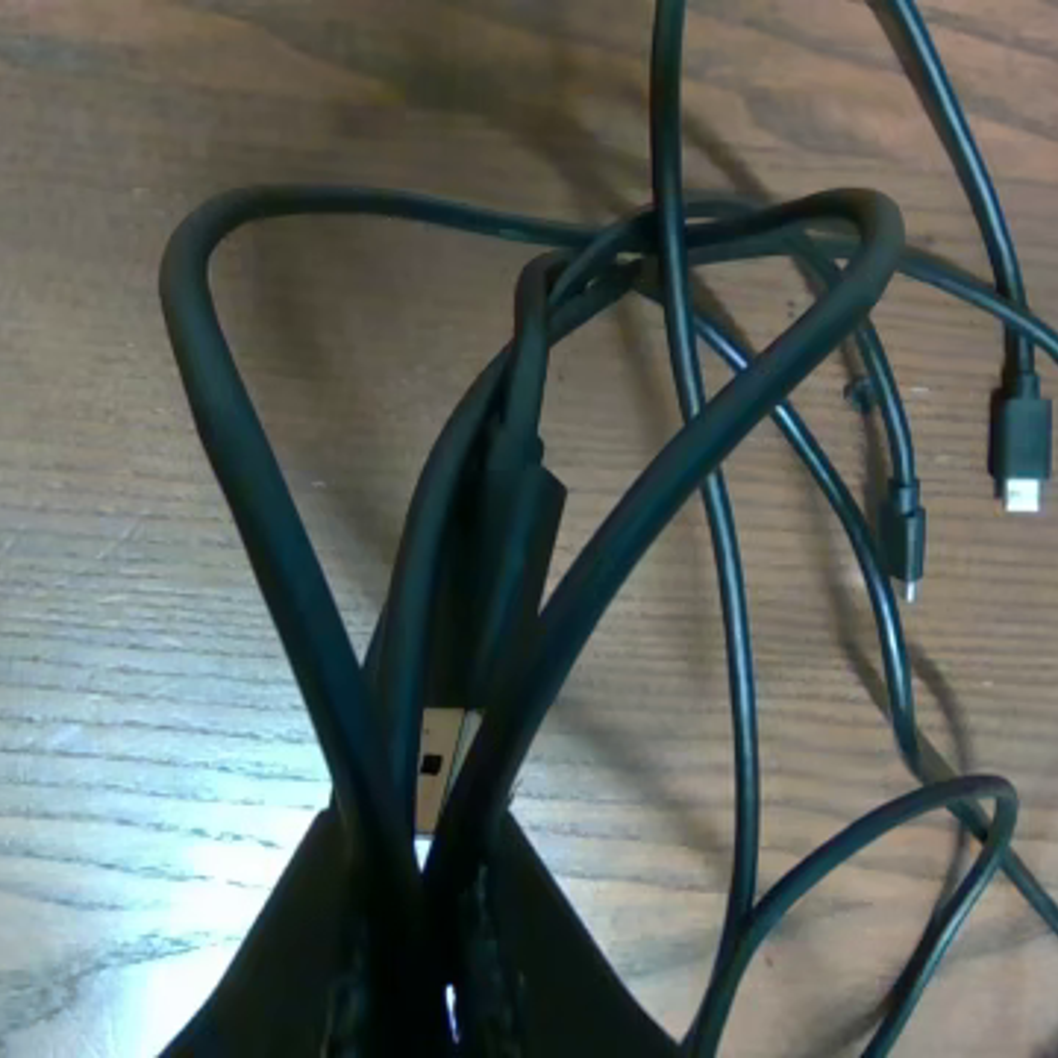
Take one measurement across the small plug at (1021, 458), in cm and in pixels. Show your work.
Real size ≈ 3.3 cm
Opposite edges: (1021, 374), (1021, 512)
Apparent size = 512 - 374 = 138 px
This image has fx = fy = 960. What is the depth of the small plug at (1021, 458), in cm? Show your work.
Distance from the camera = focal length · real size / apparent size = 960 · 3.3 / 138 = 23.0 cm
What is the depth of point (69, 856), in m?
0.209
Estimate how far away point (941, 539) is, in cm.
23.1
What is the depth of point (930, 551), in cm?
23.1
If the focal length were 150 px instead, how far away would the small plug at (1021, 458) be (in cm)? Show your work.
Distance from the camera = focal length · real size / apparent size = 150 · 3.3 / 138 = 3.6 cm
